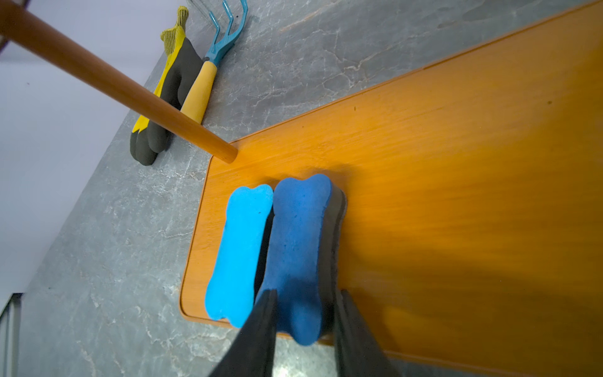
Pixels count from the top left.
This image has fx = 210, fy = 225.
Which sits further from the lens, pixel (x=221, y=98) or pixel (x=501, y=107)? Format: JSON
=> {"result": "pixel (x=221, y=98)"}
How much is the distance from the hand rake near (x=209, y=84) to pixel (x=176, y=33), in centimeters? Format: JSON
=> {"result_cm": 15.5}
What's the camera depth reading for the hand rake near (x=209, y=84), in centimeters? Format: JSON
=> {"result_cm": 26.8}
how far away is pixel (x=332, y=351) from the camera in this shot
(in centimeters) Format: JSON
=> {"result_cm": 10.6}
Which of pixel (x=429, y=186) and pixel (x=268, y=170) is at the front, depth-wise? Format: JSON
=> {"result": "pixel (x=429, y=186)"}
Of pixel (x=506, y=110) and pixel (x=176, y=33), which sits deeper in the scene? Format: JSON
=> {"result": "pixel (x=176, y=33)"}
